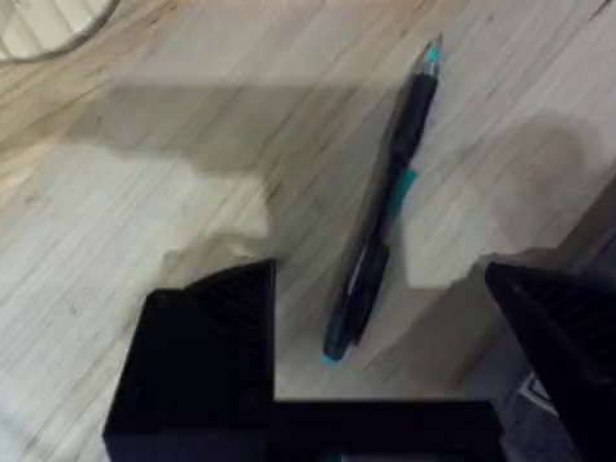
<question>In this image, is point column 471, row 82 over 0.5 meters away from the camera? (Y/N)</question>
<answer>N</answer>
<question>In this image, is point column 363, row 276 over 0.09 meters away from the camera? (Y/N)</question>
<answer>Y</answer>
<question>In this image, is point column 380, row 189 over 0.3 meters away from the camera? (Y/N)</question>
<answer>N</answer>
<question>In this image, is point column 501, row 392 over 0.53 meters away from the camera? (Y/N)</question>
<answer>N</answer>
